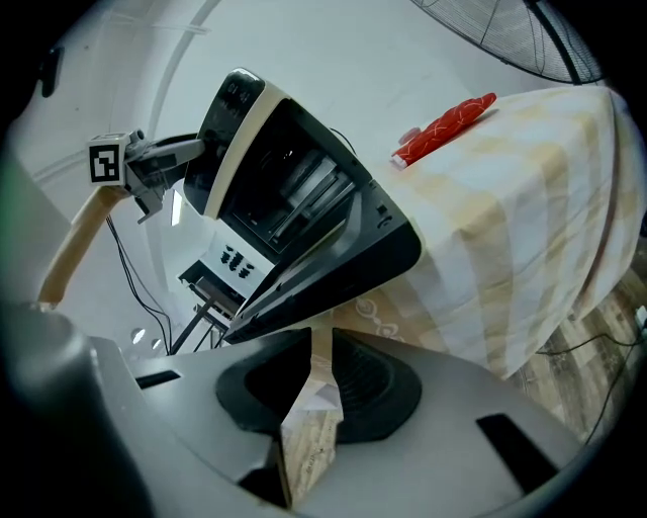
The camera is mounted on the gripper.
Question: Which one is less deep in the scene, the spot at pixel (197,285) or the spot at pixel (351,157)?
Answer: spot at pixel (351,157)

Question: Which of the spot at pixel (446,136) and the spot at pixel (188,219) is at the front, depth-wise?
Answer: spot at pixel (446,136)

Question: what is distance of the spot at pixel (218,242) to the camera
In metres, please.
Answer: 3.342

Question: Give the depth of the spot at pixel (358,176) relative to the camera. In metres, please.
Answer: 0.193

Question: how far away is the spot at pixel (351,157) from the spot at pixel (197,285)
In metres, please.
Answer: 2.071

